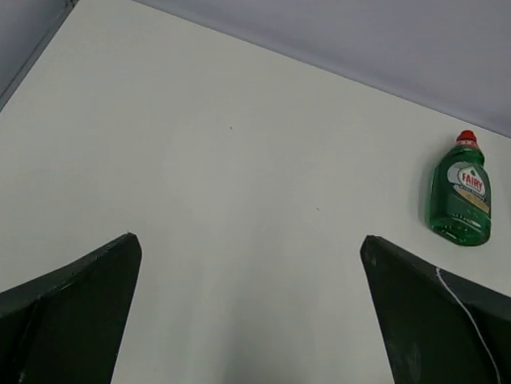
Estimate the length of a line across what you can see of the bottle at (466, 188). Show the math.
Actual size ~ 8.8 cm
Edge pixels: (431, 188), (489, 188)
Size in pixels = 489 - 431 = 58 px
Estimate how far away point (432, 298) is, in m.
0.094
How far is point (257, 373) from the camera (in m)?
0.390
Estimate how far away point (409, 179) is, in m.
0.587
